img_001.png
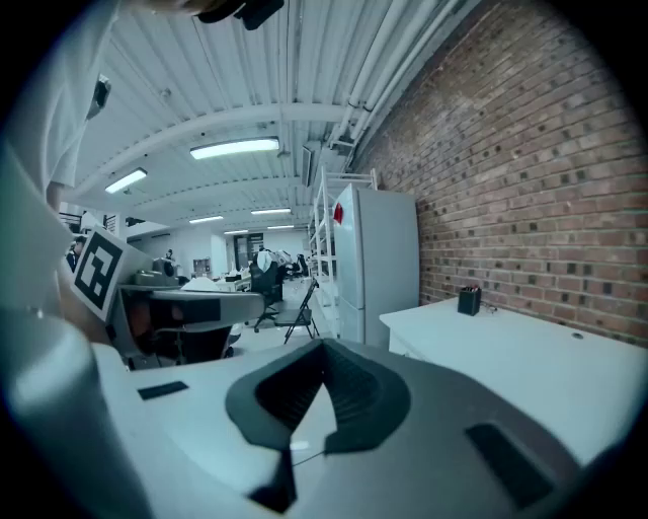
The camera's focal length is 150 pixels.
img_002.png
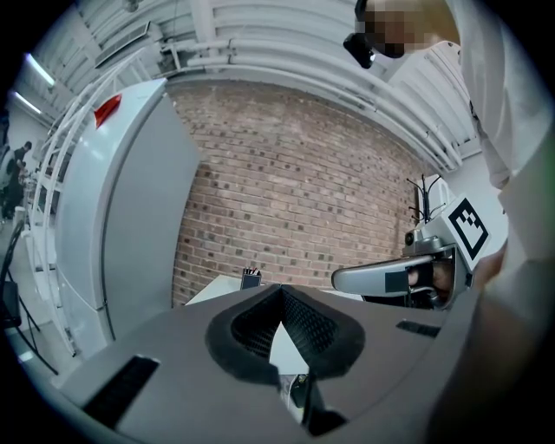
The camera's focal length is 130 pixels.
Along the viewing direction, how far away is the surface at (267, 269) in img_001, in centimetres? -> It's 245 centimeters away.
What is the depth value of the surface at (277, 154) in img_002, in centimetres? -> 91 centimeters from the camera.
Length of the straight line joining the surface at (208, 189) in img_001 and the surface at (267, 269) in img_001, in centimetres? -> That's roughly 258 centimeters.
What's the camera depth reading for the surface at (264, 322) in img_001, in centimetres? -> It's roughly 232 centimeters from the lens.
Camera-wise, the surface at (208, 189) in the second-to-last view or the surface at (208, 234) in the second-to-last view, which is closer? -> The surface at (208, 189) in the second-to-last view is nearer.
